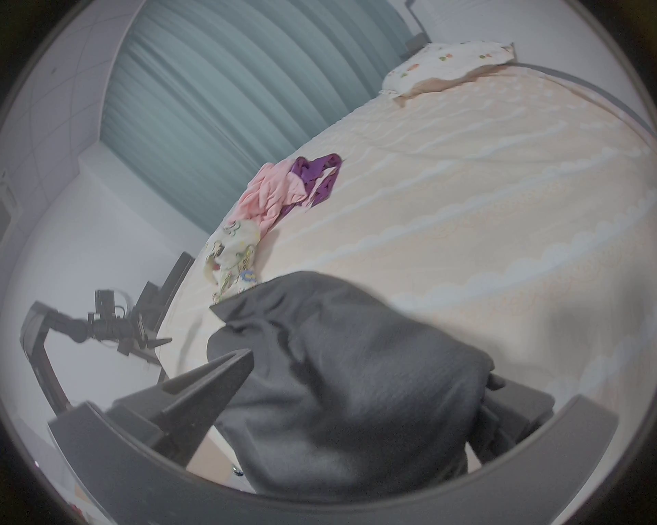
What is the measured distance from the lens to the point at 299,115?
1163 millimetres

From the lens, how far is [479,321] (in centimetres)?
8.4

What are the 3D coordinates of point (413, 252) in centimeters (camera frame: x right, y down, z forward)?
(7.4, -0.9, 14.3)

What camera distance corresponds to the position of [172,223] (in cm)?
201.9

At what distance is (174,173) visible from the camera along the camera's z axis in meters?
1.609

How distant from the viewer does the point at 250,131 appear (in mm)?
1281

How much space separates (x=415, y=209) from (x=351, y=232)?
77 mm

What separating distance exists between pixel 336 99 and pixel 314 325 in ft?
5.168

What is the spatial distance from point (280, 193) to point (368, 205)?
8.87 inches

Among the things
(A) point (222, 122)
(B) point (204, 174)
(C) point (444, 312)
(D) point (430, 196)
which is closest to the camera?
(C) point (444, 312)

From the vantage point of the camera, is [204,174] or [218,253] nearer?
[218,253]

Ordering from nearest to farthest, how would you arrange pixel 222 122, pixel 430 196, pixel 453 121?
pixel 430 196
pixel 453 121
pixel 222 122

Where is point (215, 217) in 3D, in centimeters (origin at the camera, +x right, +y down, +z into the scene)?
(-156.2, -63.9, 217.2)

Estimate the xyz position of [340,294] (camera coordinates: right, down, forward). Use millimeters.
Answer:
(11, 27, 150)

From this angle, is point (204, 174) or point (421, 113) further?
point (204, 174)

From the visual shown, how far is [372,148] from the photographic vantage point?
12.27 inches

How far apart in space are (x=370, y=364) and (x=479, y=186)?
0.184 m

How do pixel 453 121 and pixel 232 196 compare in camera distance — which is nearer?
pixel 453 121

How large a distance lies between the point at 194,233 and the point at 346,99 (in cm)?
261.9

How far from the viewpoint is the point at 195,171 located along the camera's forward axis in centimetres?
160.9

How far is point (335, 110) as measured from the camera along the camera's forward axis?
111.2cm

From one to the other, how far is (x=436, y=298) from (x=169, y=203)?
320.3cm

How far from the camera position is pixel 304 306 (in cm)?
16.3
